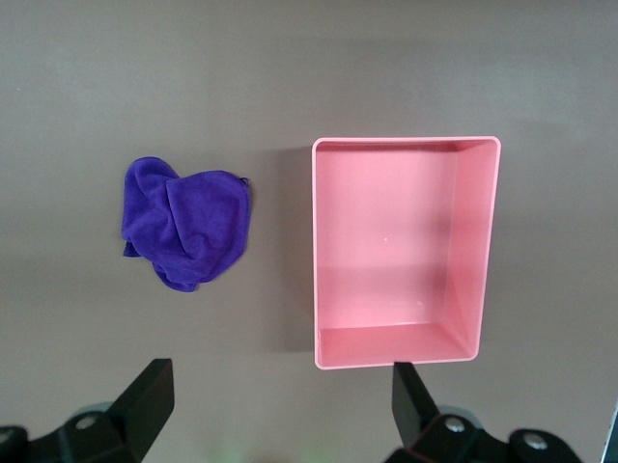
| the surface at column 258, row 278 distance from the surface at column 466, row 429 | 51.3 cm |
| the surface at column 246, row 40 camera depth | 50.9 cm |
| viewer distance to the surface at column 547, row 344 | 66.9 cm |
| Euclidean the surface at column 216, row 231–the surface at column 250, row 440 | 39.7 cm |
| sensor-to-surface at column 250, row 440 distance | 67.3 cm |
